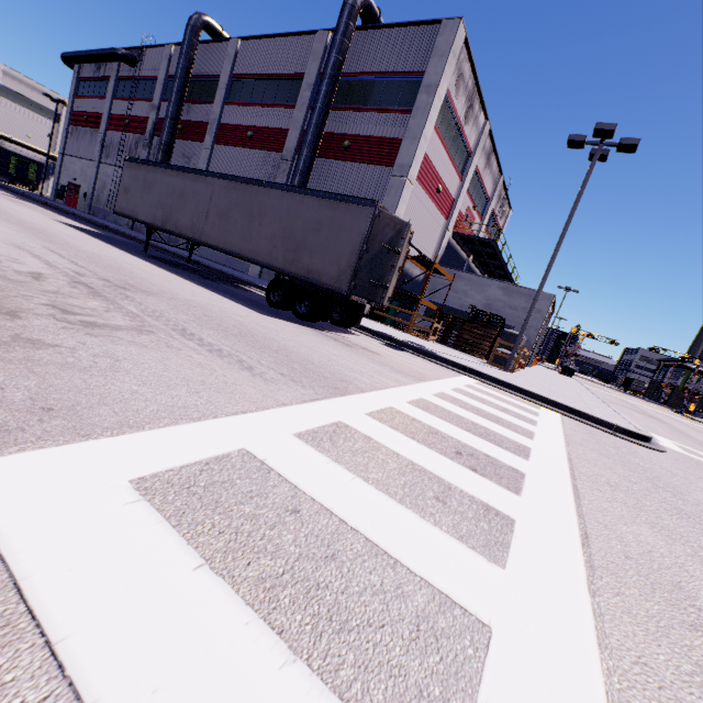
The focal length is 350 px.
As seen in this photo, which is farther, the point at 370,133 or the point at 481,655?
the point at 370,133

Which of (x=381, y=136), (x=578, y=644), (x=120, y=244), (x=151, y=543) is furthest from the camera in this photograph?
(x=381, y=136)

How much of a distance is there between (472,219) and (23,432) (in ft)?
104

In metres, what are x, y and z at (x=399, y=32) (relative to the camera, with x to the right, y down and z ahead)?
(2.51, -16.77, 18.47)

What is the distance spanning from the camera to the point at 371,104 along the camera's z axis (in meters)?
19.3

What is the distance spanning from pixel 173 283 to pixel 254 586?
9.64 m

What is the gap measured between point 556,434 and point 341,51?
69.2 feet

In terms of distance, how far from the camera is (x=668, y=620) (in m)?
2.34

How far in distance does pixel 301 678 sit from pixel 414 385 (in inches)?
241

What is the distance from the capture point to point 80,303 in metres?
4.88

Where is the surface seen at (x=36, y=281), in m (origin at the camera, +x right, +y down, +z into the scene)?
(-4.68, -1.04, 5.22)

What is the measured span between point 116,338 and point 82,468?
2559mm

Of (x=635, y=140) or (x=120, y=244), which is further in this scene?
(x=120, y=244)

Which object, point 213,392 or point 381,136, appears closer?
point 213,392

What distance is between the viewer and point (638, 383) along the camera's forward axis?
76188mm

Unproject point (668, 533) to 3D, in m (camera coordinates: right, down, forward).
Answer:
(3.49, 2.00, 3.87)

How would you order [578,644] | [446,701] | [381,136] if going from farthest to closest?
[381,136]
[578,644]
[446,701]

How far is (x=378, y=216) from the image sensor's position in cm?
1009

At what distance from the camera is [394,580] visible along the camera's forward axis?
187cm

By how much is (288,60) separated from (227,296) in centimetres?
2001

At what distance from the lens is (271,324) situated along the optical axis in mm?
8539

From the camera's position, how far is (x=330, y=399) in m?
4.46

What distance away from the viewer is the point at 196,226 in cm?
1430
